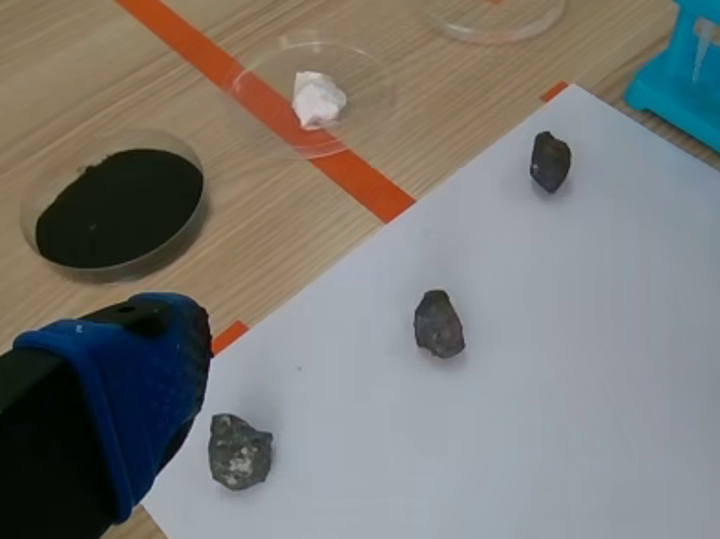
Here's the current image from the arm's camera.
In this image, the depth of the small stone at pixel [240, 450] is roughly 10.5 inches.
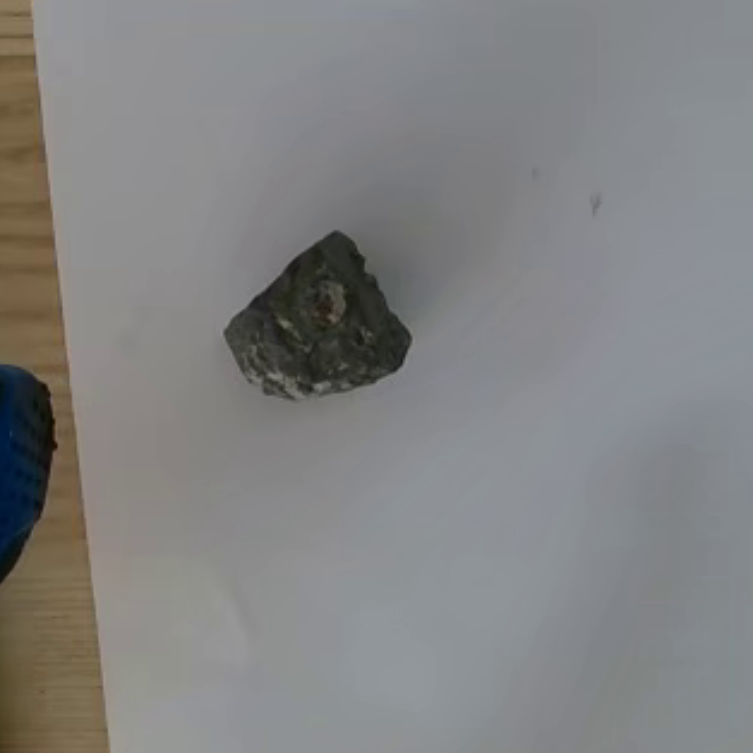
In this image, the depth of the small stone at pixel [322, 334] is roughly 5.0 inches.
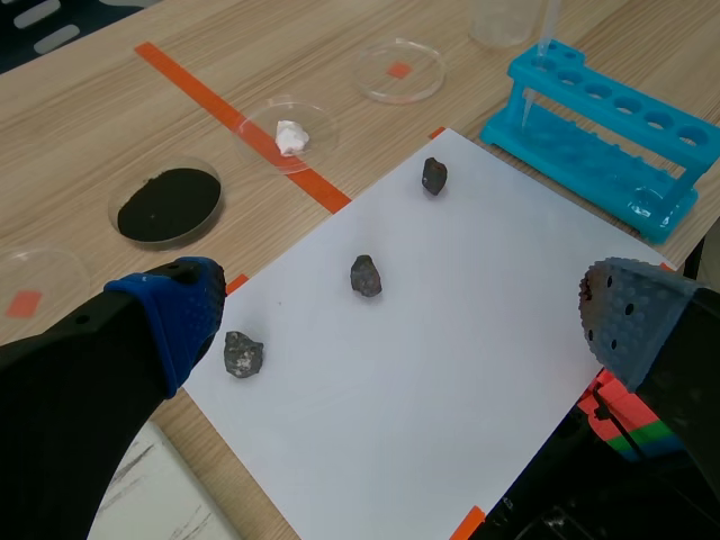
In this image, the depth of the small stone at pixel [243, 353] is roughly 10.5 inches.
